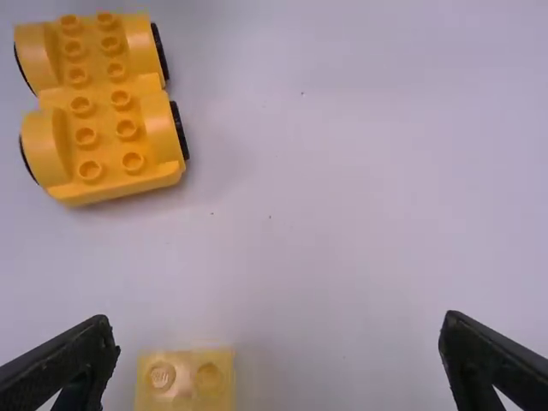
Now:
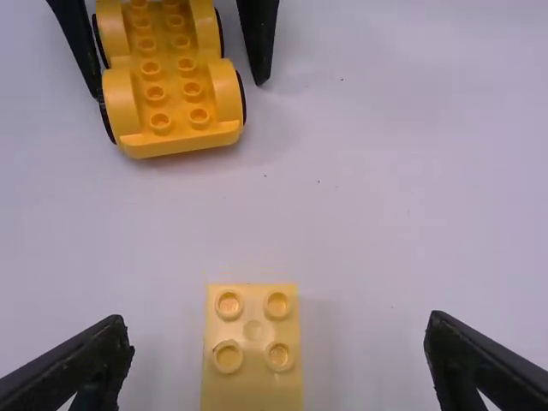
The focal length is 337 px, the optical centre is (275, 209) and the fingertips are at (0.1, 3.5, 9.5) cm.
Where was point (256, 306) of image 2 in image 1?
[187, 376]
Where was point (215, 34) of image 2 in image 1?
[151, 57]
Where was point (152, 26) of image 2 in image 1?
[85, 50]
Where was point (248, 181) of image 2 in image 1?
[194, 221]
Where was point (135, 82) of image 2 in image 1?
[63, 123]
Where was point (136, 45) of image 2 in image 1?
[65, 76]
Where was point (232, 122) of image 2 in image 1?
[171, 163]
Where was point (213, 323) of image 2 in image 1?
[143, 395]
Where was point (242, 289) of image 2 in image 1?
[173, 360]
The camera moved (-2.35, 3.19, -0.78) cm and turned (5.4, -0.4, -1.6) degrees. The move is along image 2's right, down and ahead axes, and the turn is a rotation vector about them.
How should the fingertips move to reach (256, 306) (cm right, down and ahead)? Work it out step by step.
Match in image 1: (187, 376)
Lens distortion: small
Corrected for the turn = (187, 376) rotated by (-5.4, 0.4, 1.6) degrees = (180, 415)
Shift in y = 415 - 306 = 109 px
Pixels from centre = 415 - 209 = 206 px
Depth = (focal length × move down - pixels from centre × move ahead) / shift = (337 × 3.19 - 206 × (-0.78)) / 109 = (1075.03 - (-160.68)) / 109 = 1235.71 / 109 = 11.3 cm
Right of the camera = (x - centre x) × depth / focal length = (256 - 275) × 11.3 / 337 = -0.6 cm
Down from the camera = (y - centre y) × depth / focal length = (306 - 209) × 11.3 / 337 = 3.3 cm
From the fingertips = (right, down, depth) - fingertips = (-0.6, 3.3, 11.3) - (0.1, 3.5, 9.5) = (-0.7, -0.2, 1.8) cm
Between the fingers? no
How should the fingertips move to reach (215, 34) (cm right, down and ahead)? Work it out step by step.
Match in image 1: (151, 57)
Lens distortion: small
Corrected for the turn = (151, 57) rotated by (-5.4, 0.4, 1.6) degrees = (162, 91)
Shift in y = 91 - 34 = 57 px
Pixels from centre = 91 - 209 = -118 px
Depth = (focal length × move down - pixels from centre × move ahead) / shift = (337 × 3.19 - (-118) × (-0.78)) / 57 = (1075.03 - 92.04) / 57 = 982.99 / 57 = 17.2 cm
Right of the camera = (x - centre x) × depth / focal length = (215 - 275) × 17.2 / 337 = -3.1 cm
Down from the camera = (y - centre y) × depth / focal length = (34 - 209) × 17.2 / 337 = -8.9 cm
From the fingertips = (right, down, depth) - fingertips = (-3.1, -8.9, 17.2) - (0.1, 3.5, 9.5) = (-3.2, -12.4, 7.7) cm
Between the fingers? no
